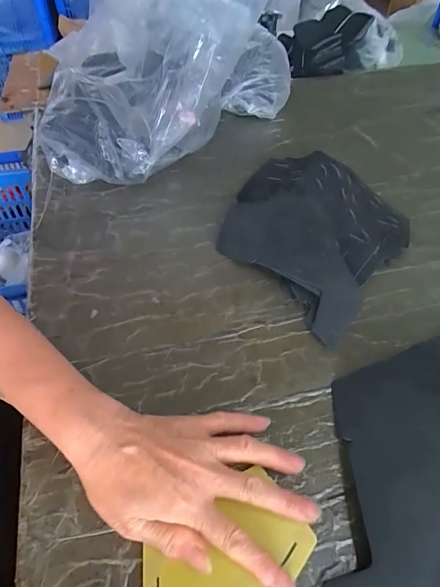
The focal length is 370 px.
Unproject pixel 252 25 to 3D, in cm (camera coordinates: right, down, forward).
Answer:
(5.1, -42.1, 58.4)

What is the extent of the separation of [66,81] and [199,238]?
11.68 inches

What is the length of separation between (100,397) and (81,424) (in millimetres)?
24

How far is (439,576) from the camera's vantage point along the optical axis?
240 mm

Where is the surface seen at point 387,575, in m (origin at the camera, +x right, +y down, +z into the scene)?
(0.105, 0.178, 0.243)

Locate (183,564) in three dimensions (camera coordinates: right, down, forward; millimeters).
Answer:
(-24, 178, 249)

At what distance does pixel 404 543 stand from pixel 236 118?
629 mm

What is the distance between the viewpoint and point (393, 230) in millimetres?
453

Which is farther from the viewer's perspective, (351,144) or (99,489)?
(351,144)

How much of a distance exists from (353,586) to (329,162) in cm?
45.3

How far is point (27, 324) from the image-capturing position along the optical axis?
1.016 ft

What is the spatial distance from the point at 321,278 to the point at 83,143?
357 millimetres

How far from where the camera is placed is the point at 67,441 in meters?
0.258

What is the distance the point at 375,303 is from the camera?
403mm

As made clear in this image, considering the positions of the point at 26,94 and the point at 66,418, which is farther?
the point at 26,94

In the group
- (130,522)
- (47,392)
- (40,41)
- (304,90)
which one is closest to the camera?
(130,522)

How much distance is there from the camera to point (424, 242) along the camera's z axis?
1.523ft

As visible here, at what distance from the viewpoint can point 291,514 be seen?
0.852ft

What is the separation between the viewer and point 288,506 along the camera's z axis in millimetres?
260

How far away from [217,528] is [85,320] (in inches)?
8.69

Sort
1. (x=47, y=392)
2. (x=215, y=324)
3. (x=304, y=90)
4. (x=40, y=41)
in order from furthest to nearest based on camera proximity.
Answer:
(x=40, y=41) → (x=304, y=90) → (x=215, y=324) → (x=47, y=392)

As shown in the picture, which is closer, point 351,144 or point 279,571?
point 279,571

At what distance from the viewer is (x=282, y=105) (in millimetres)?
625
